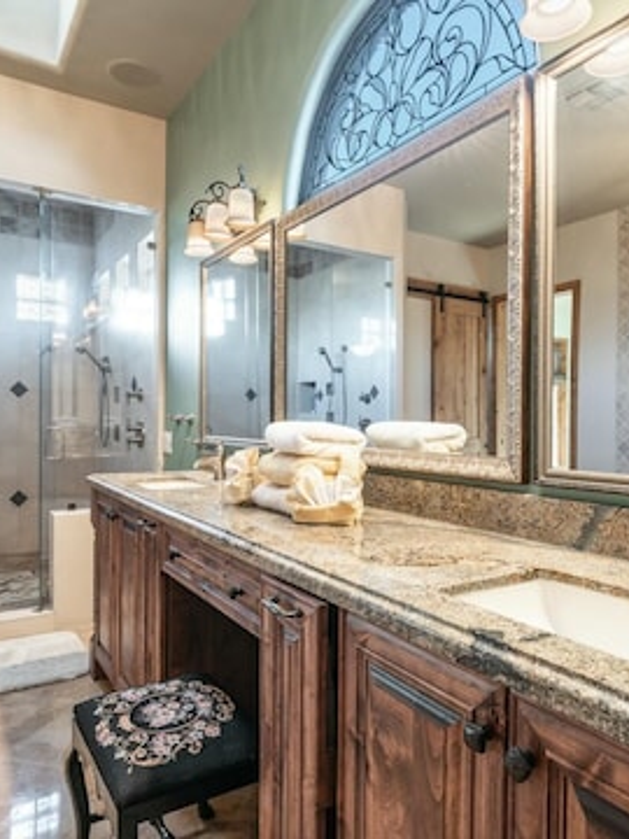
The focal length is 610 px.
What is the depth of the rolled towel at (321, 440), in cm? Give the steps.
Edges: (263, 438), (366, 438)
Real size: about 30.4 cm
Size in the image = 366 - 263 = 103 px
Depth = focal length * real size / size in the image = 610 * 30.4 / 103 = 180.0 cm
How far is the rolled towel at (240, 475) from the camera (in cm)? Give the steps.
Edges: (242, 449), (238, 505)
Real size: about 17.7 cm
Size in the image = sqrt((242 - 238)^2 + (505 - 449)^2) = 56 px
Depth = focal length * real size / size in the image = 610 * 17.7 / 56 = 192.8 cm
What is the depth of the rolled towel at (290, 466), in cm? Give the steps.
Edges: (258, 467), (338, 473)
Real size: about 23.2 cm
Size in the image = sqrt((338 - 258)^2 + (473 - 467)^2) = 80 px
Depth = focal length * real size / size in the image = 610 * 23.2 / 80 = 176.9 cm
